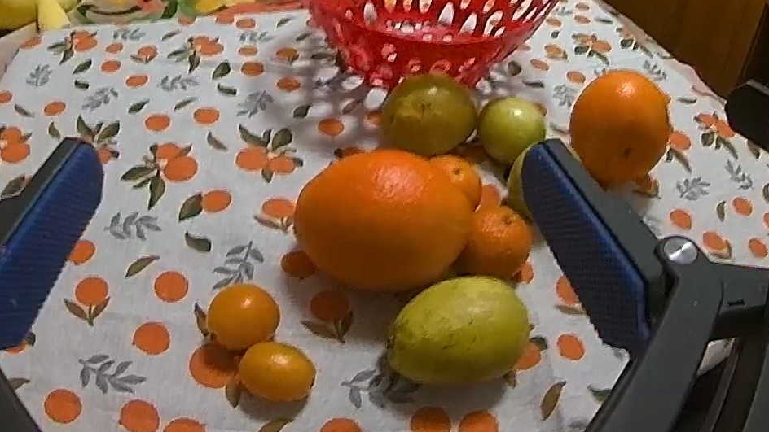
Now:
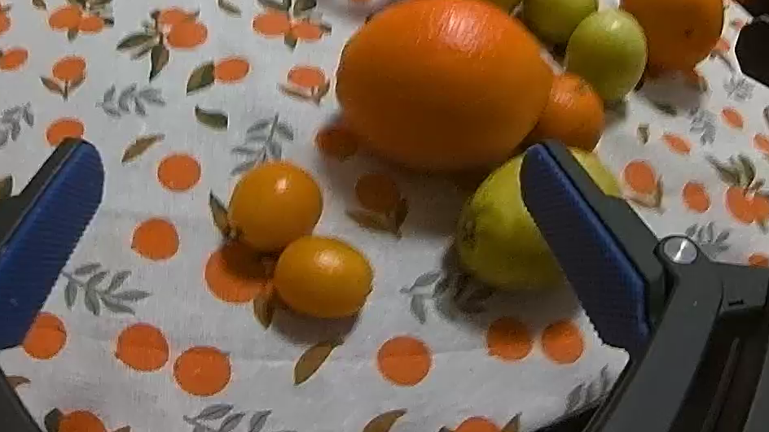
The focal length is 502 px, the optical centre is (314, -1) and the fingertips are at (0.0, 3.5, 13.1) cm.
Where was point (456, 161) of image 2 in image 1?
[390, 284]
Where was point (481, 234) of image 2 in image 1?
[398, 346]
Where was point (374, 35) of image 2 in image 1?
[321, 186]
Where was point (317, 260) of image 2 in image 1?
[269, 360]
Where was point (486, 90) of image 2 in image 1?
[409, 232]
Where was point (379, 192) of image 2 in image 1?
[329, 306]
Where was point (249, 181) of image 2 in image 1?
[222, 298]
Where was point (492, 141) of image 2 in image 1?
[418, 269]
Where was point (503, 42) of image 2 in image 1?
[423, 194]
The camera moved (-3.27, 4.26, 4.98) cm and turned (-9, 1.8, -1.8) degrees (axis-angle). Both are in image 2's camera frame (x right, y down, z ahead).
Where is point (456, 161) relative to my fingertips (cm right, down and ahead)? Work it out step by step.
Same point in image 1: (390, 284)
Lens distortion: significant, but it mostly cancels in the depth
Without the rotation = (390, 284) rotated by (9, -1.8, 1.8) degrees = (362, 188)
Parallax in x = 362 - 456 = -94 px
Pixels from centre = 362 - 314 = 48 px
Depth = (focal length * move right - pixels from centre * move ahead) / parallax = (502 * (-3.27) - 48 * 4.98) / (-94) = (-1641.54 - 239.04) / (-94) = -1880.58 / (-94) = 20.0 cm
Right of the camera ~ 6.0 cm
Down from the camera ~ 6.9 cm
From the fingertips = (right, down, depth) - fingertips = (6.0, 6.9, 20.0) - (0.0, 3.5, 13.1) = (6.0, 3.4, 6.9) cm
Would the fingertips close on that exact spot? no
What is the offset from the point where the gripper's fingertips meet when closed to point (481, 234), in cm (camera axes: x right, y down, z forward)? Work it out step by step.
Same point in image 1: (398, 346)
Lens distortion: significant, but it mostly cancels in the depth
Without the rotation = (398, 346) rotated by (9, -1.8, 1.8) degrees = (366, 241)
Parallax in x = 366 - 481 = -115 px
Pixels from centre = 366 - 314 = 52 px
Depth = (focal length * move right - pixels from centre * move ahead) / parallax = (502 * (-3.27) - 52 * 4.98) / (-115) = (-1641.54 - 258.96) / (-115) = -1900.5 / (-115) = 16.5 cm
Right of the camera ~ 6.2 cm
Down from the camera ~ 8.8 cm
From the fingertips = (right, down, depth) - fingertips = (6.2, 8.8, 16.5) - (0.0, 3.5, 13.1) = (6.2, 5.3, 3.4) cm
Would the fingertips close on that exact spot? no
